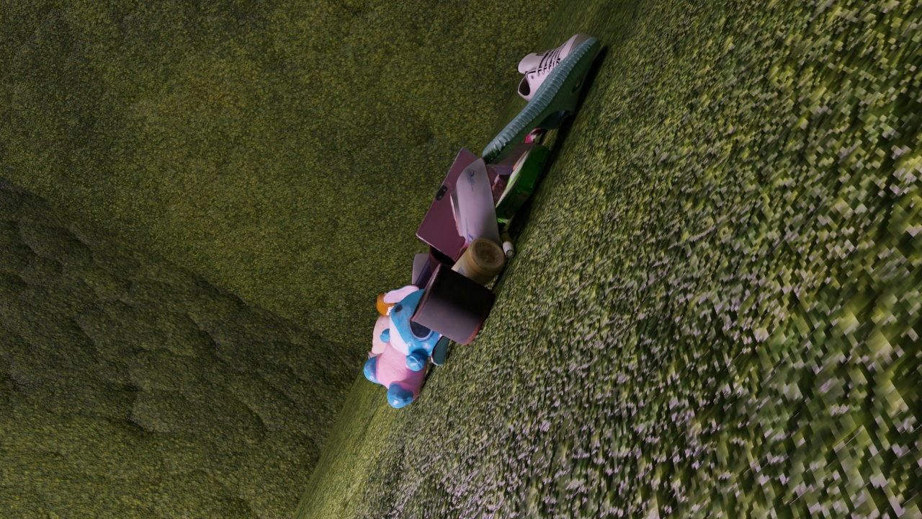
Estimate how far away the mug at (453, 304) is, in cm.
88.0
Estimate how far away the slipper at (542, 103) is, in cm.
99.4
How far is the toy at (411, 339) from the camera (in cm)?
106.7
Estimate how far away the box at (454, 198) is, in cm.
115.2
